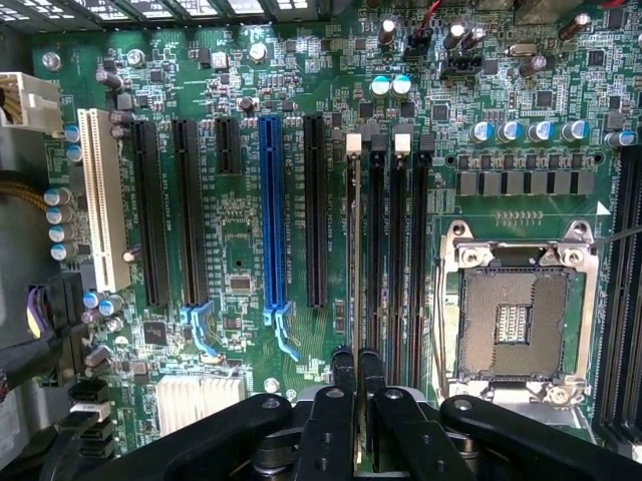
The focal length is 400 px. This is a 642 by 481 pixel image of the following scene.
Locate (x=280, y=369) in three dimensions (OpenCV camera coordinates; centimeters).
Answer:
(-2.1, 6.5, 20.6)

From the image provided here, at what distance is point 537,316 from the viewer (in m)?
0.190

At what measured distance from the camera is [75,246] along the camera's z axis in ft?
0.659

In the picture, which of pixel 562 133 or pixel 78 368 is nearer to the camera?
pixel 562 133

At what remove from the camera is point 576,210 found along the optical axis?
18.2 cm

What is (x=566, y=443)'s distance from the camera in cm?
8.4

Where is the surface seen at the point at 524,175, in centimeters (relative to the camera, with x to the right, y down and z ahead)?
(9.2, -3.1, 17.6)

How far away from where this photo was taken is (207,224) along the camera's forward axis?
7.71 inches

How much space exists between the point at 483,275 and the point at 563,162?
0.063m

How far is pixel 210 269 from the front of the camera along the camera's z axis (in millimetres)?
200

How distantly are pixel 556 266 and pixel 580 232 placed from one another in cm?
1.9

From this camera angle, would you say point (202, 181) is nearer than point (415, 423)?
No

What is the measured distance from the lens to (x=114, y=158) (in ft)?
0.614

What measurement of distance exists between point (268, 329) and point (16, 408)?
5.06 inches

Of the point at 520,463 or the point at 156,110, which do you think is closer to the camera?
the point at 520,463

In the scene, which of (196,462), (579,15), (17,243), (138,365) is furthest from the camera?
(138,365)

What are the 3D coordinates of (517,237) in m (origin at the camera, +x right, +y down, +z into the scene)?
(0.093, -0.003, 0.186)

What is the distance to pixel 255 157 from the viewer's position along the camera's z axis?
189 millimetres

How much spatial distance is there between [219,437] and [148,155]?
14.2 centimetres

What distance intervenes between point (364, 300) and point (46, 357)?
5.35 inches

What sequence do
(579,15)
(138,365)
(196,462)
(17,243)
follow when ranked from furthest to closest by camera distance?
(138,365), (17,243), (579,15), (196,462)

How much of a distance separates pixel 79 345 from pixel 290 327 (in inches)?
4.32

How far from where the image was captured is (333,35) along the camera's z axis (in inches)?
7.00
